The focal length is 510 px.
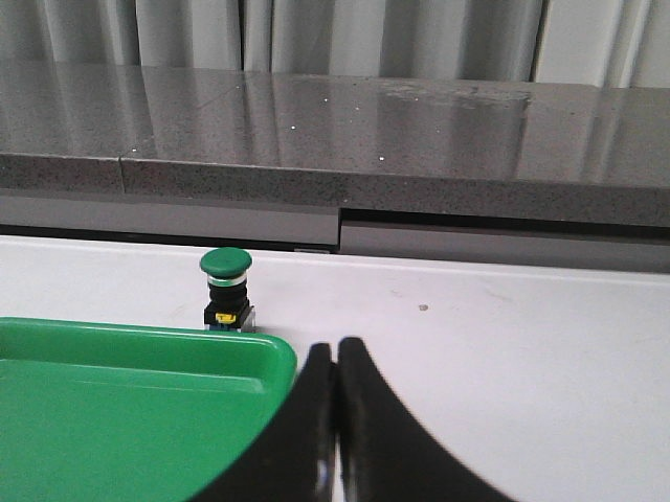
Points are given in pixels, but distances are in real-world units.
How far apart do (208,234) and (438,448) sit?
52.3 centimetres

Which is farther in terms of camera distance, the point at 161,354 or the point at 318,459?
the point at 161,354

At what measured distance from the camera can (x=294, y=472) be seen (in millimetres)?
67

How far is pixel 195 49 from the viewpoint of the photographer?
1039 mm

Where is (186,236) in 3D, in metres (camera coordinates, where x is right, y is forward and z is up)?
(-0.162, 0.576, 0.002)

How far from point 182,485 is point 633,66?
3.425 ft

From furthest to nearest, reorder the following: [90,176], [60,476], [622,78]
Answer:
1. [622,78]
2. [90,176]
3. [60,476]

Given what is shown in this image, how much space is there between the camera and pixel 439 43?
3.200 ft

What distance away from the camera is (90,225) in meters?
0.577

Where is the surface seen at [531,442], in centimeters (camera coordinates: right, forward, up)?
(12.8, 33.5, -13.1)

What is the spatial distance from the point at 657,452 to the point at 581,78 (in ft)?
2.796

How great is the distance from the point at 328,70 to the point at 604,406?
84.6 cm

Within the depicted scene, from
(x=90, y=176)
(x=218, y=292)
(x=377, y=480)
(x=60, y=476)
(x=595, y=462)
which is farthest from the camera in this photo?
(x=90, y=176)

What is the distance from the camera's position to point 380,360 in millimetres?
403

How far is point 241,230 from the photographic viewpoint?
0.567 meters

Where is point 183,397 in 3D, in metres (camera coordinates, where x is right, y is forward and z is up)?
(-0.103, 0.359, -0.110)

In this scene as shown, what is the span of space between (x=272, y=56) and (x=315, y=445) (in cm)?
106.6

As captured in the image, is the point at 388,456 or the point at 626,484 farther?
the point at 626,484

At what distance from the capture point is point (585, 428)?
1.139 ft

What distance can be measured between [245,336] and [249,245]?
0.206m

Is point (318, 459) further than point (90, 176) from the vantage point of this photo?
No

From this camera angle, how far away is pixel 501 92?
2.977ft

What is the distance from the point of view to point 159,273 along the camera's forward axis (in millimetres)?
514
